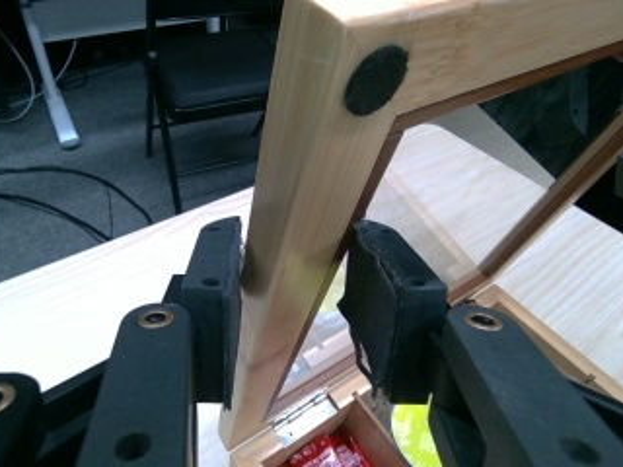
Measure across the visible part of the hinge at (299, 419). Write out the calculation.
True size ≈ 3.9 cm
Edge pixels: (276, 434), (332, 399)
Apparent size = √((332 - 276)² + (434 - 399)²) = 66 px
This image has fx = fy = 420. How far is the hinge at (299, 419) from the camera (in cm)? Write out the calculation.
Distance from the camera = focal length · true size / apparent size = 420 · 3.9 / 66 = 24.8 cm
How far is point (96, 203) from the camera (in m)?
1.377
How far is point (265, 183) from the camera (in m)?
0.086
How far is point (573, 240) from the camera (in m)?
0.463
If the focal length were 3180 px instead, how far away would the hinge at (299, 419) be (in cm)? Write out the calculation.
Distance from the camera = focal length · true size / apparent size = 3180 · 3.9 / 66 = 187.9 cm
